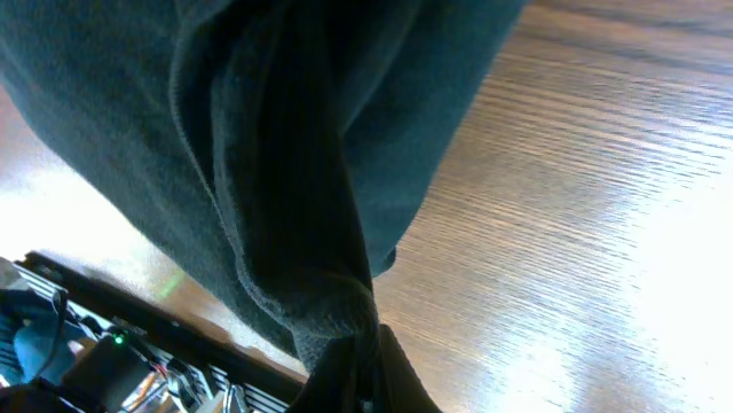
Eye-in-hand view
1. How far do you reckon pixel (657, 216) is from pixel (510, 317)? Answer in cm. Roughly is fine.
8 centimetres.
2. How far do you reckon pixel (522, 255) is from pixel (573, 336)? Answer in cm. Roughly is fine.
5 centimetres.
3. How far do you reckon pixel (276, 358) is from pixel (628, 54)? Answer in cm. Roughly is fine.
33 centimetres.
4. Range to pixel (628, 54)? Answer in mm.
107 millimetres.
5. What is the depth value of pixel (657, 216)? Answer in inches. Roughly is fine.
5 inches.
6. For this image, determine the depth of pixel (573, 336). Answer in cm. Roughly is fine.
18 centimetres.
